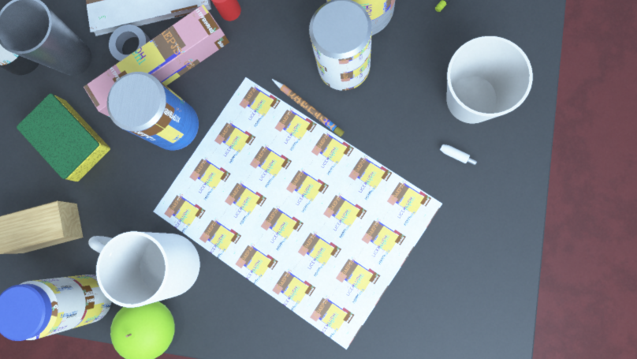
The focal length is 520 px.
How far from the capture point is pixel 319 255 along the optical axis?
0.636m

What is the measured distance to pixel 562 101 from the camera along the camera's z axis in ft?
4.672

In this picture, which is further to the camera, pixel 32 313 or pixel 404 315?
pixel 404 315

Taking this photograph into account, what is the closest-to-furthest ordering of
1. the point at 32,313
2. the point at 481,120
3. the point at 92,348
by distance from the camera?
the point at 32,313
the point at 481,120
the point at 92,348

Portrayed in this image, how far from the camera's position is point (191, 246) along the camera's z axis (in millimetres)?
638

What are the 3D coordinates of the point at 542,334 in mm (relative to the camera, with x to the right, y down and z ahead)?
(582, 403, 1354)

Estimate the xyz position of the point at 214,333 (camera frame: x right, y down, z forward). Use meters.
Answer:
(-0.128, 0.189, 0.635)

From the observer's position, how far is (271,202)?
0.649 metres

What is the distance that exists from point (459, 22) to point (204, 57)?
0.330 m

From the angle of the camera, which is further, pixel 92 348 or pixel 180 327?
pixel 92 348

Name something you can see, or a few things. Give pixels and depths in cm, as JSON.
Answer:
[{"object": "cup", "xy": [31, 28], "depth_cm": 63.9}, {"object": "box", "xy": [165, 54], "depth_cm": 63.5}, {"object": "pen", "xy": [310, 109], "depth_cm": 65.2}]

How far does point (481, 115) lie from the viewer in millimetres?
553

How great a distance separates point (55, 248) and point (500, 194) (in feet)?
1.856

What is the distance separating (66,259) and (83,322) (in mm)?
105

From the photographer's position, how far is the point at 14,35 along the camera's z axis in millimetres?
617

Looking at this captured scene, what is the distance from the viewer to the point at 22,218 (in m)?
0.626

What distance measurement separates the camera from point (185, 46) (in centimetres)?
63.4

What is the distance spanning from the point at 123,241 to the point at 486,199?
425 millimetres
